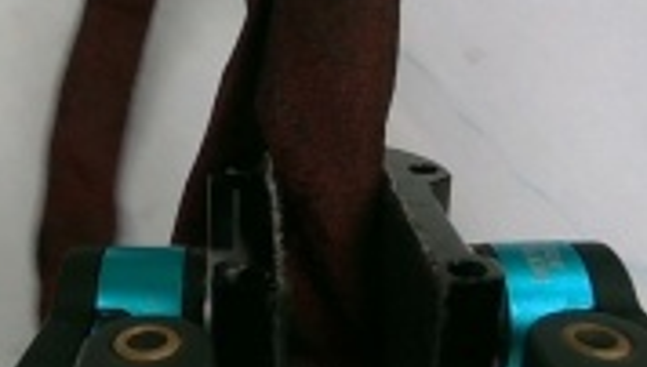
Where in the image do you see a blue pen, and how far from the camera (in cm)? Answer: Can't see any blue pen
What distance is the maroon cloth at <325, 205> from the camera at? Answer: 8.8 cm
Which is further into the scene, the spot at pixel <339, 325> or the spot at pixel <616, 190>? Answer: The spot at pixel <616, 190>
